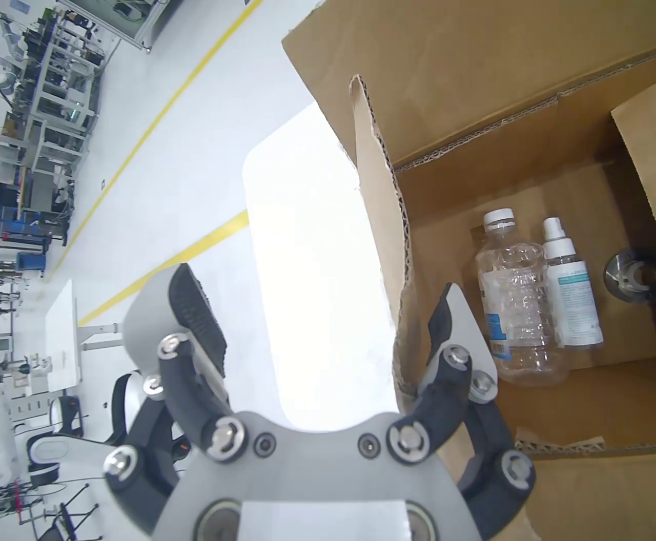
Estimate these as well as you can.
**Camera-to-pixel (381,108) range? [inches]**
7.2

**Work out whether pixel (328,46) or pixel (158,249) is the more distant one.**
pixel (158,249)

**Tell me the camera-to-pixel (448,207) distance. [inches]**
12.4

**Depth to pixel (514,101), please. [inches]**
6.2

